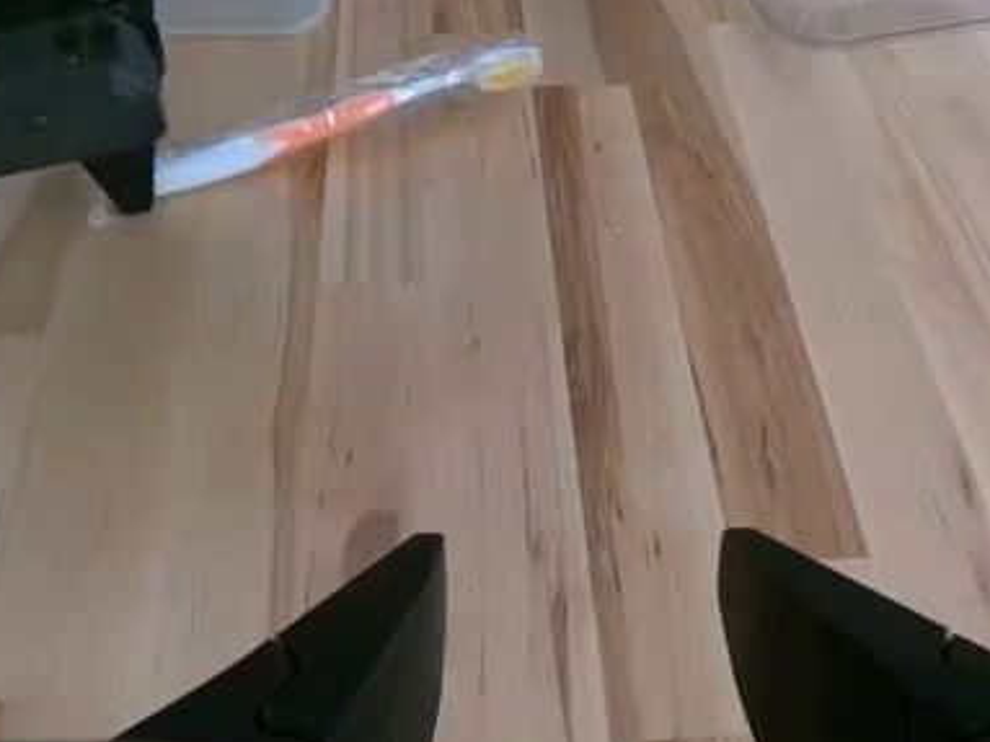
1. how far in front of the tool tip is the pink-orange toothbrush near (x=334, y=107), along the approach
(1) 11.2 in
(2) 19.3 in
(1) 11.2 in
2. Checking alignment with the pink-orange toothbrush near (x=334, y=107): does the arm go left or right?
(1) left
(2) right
(1) left
